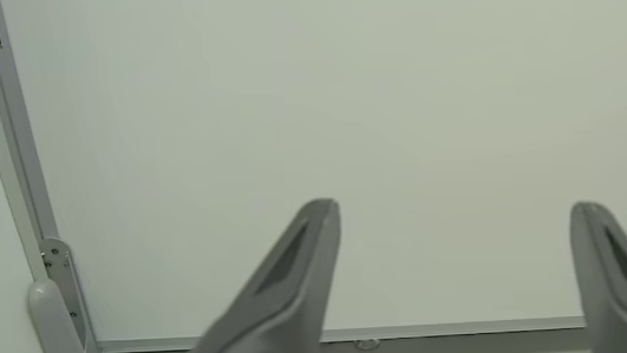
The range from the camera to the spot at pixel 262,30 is 0.658 meters.
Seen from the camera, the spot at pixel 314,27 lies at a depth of 0.652 meters.
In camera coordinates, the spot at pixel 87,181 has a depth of 0.743 meters.
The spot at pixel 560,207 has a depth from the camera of 0.711 meters.
